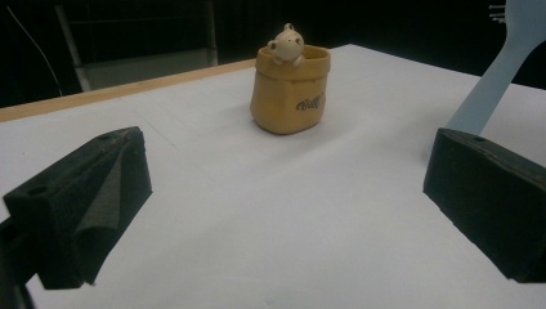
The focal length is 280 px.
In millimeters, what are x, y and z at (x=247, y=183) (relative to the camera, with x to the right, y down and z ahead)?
(-21, 23, 231)

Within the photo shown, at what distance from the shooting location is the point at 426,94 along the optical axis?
42.0 centimetres

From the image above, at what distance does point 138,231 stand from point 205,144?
113 mm

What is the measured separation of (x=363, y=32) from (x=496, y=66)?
74.1 cm

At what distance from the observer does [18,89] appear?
1.190 metres

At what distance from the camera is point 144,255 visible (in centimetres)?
16.9

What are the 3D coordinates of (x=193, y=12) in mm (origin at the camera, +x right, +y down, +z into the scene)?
(-465, -832, 1618)

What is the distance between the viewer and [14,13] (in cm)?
115.4

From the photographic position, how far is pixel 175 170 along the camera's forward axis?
241 mm

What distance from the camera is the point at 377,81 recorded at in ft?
1.502

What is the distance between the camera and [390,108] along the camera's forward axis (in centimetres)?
37.0

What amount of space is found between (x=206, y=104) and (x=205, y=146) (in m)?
0.100

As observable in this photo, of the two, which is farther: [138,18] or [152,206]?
[138,18]

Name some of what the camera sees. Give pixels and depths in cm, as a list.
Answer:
- brush handle (489, 84): 22.1 cm
- pot (291, 90): 27.1 cm

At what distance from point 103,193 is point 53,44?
1626mm

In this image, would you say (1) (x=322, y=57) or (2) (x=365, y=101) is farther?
(2) (x=365, y=101)

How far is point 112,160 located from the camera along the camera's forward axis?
6.9 cm

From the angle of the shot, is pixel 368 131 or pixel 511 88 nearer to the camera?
pixel 368 131
